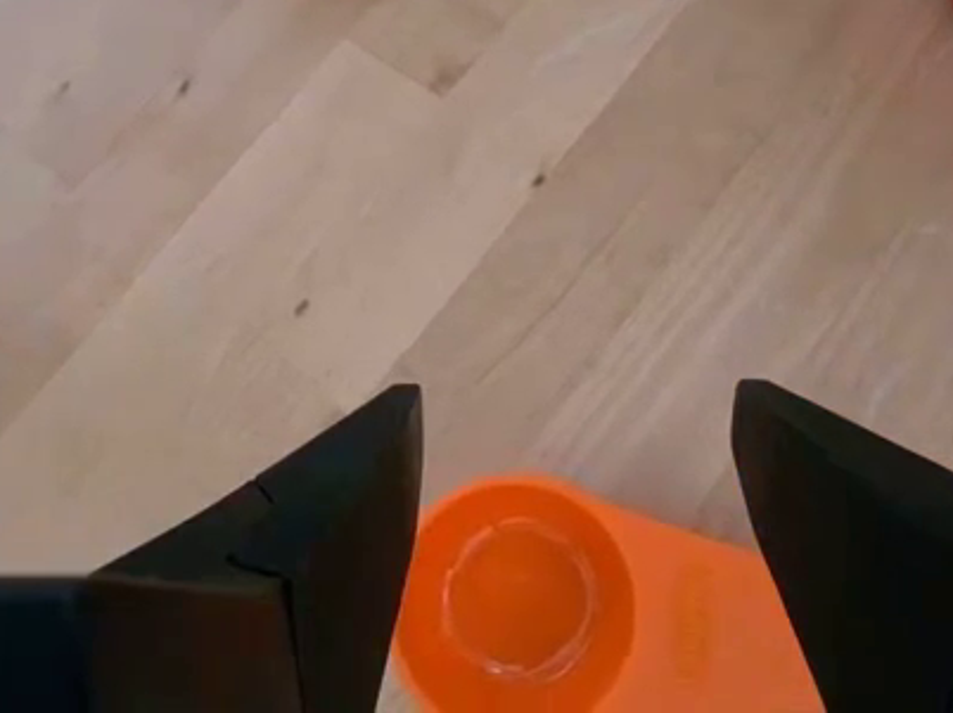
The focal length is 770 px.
(1) how much up/down does the arm need to go, in the end effector's frame, to face the orange cup at (577,609) straight on
(in m)
Solution: Go 0.084 m down.
(2) What's the along-axis gap between the gripper tips and the orange cup at (577,609) (m)?
Solution: 0.056 m ahead.
